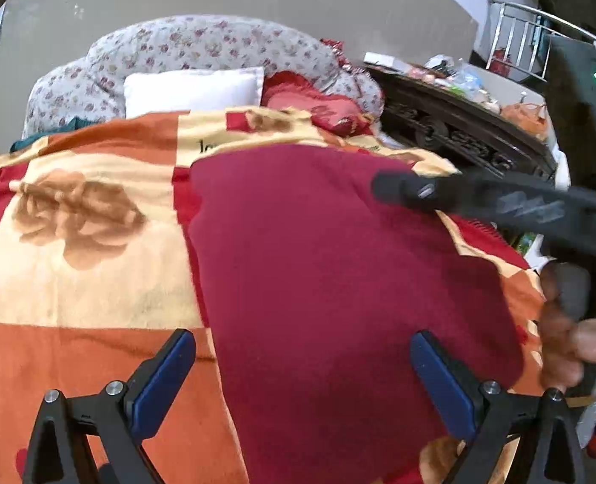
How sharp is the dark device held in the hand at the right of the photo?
Blurred and out of focus
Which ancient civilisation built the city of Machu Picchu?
Machu Picchu was built by the Inca civilisation.
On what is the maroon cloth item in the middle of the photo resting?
The maroon cloth item is resting on a patterned orange, red and cream blanket.
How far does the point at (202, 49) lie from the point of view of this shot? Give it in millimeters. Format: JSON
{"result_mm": 579}
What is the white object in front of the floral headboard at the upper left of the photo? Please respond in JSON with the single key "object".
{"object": "pillow"}
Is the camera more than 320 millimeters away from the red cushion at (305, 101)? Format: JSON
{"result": true}
